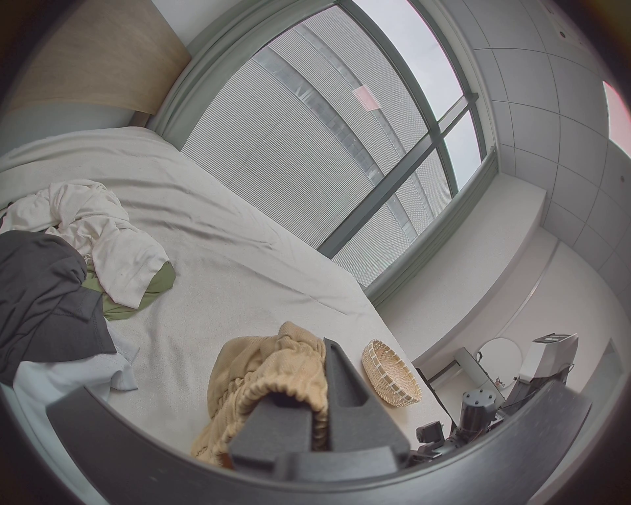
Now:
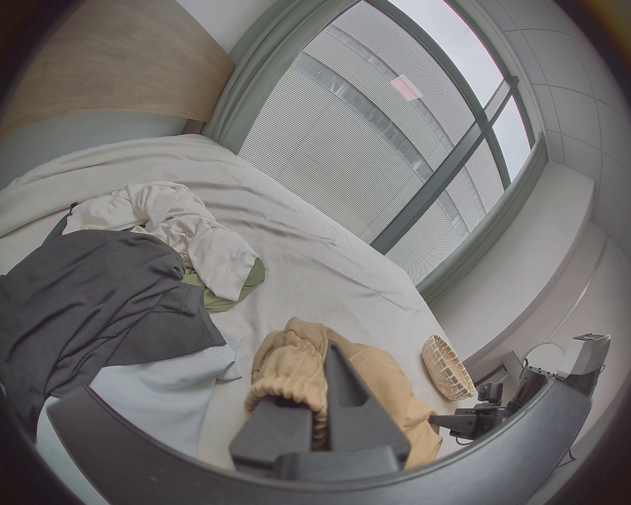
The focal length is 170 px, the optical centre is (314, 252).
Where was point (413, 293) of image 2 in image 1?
[359, 296]
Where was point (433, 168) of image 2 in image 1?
[385, 174]
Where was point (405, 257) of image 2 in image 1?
[352, 262]
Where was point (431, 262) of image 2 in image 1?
[379, 265]
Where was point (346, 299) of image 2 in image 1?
[273, 306]
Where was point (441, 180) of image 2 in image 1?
[390, 185]
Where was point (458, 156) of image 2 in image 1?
[408, 164]
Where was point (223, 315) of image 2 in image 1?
[122, 322]
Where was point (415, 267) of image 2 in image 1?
[362, 271]
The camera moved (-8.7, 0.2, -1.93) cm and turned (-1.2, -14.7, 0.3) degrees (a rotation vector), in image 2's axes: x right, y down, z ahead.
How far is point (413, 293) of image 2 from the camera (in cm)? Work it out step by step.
In image 1: (359, 296)
Lens distortion: too large to triangulate
Depth ≈ 110.0 cm
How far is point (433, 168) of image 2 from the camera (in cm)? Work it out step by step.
In image 1: (385, 174)
Lens distortion: too large to triangulate
Depth ≈ 118.1 cm
